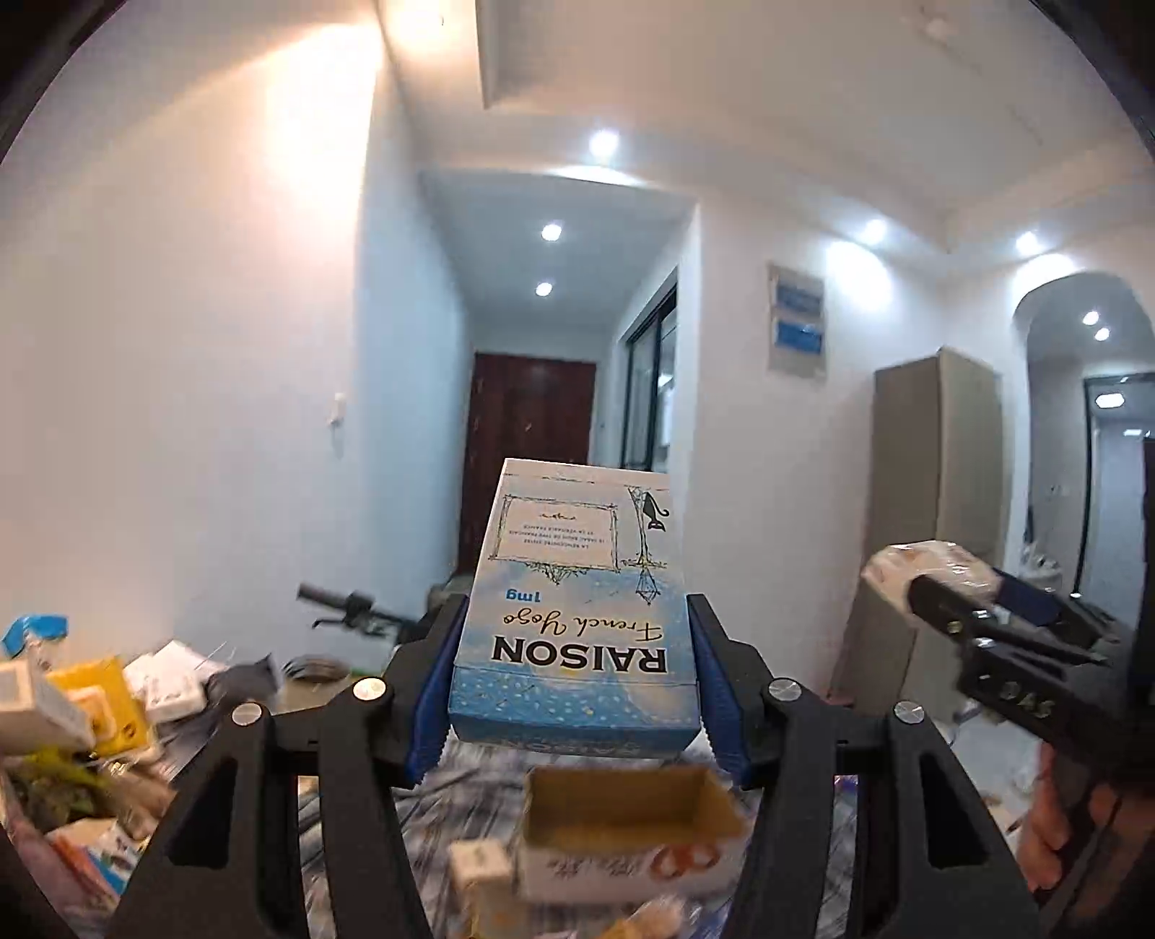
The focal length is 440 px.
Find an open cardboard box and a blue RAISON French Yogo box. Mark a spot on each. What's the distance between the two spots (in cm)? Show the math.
Open cardboard box: at (629, 817), depth: about 41.6 cm
Blue RAISON French Yogo box: at (574, 615), depth: about 9.9 cm
Offset in the image plane: about 36.4 cm
Depth offset = 41.6 - 9.9 = 31.7 cm
Straight-line distance = sqrt(offset in the image plane^2 + depth offset^2) = sqrt(36.4^2 + 31.7^2) = 48.3 cm
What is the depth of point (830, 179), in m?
1.36
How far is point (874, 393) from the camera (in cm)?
174.4
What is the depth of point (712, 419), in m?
1.67
